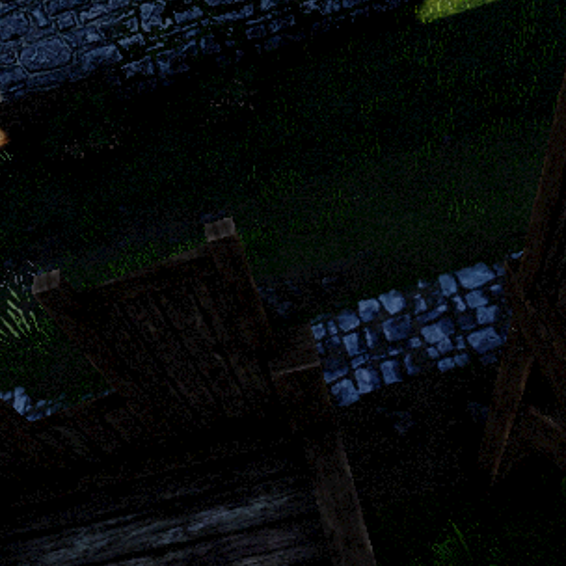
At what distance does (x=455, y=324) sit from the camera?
7966 mm

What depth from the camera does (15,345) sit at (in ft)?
35.1

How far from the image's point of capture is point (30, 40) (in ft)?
51.6

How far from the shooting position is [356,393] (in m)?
7.78

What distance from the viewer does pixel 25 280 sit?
13074 millimetres

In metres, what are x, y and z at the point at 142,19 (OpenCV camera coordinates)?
(-3.73, -6.61, 16.05)

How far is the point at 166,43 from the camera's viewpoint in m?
16.7

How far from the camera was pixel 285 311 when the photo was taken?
8958mm

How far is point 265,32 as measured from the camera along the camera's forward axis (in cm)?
1709

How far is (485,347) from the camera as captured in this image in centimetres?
764
